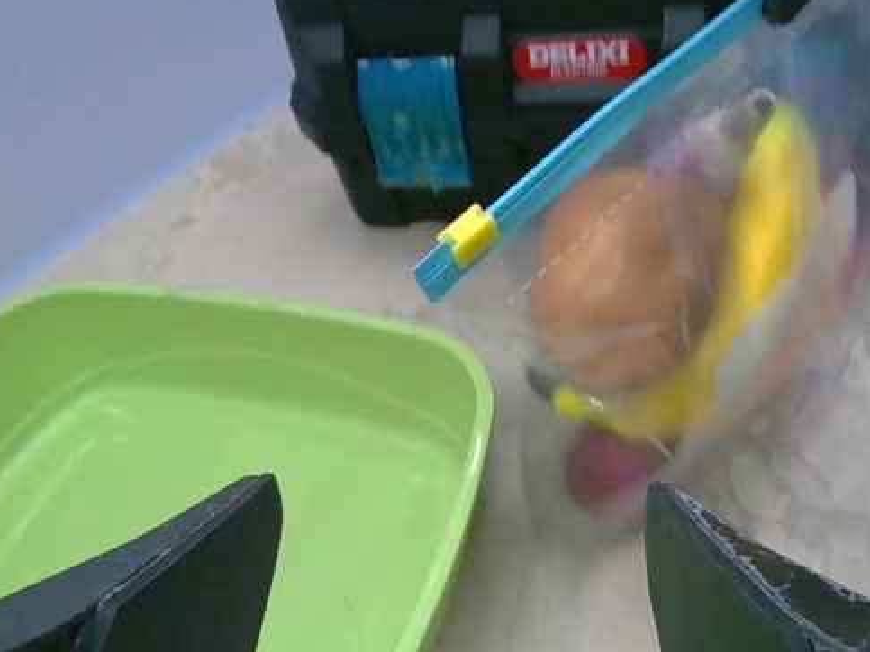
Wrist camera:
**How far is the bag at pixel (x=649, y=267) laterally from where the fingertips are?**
right by 56 millimeters

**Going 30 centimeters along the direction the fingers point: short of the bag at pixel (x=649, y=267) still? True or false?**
false

